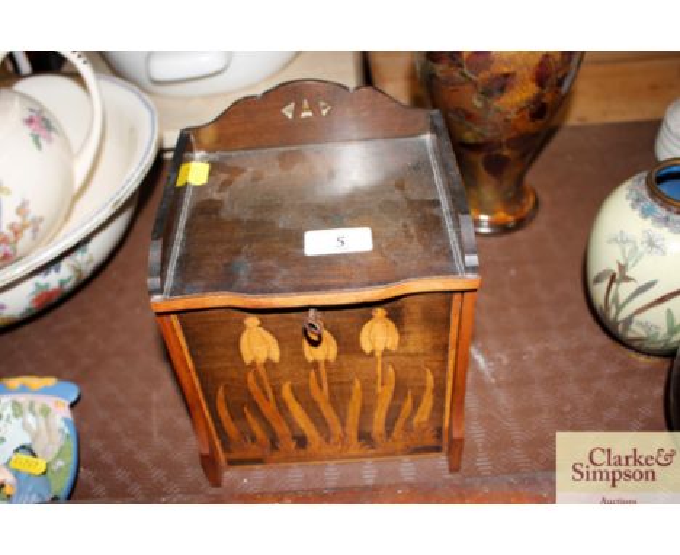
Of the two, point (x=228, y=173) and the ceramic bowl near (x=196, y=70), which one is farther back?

the ceramic bowl near (x=196, y=70)

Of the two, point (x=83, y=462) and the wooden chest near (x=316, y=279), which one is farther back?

point (x=83, y=462)

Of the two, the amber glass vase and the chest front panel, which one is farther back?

the amber glass vase

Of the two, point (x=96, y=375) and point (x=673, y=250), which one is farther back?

point (x=96, y=375)

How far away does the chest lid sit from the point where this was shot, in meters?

0.701m

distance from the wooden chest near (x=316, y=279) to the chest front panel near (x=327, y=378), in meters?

0.080m

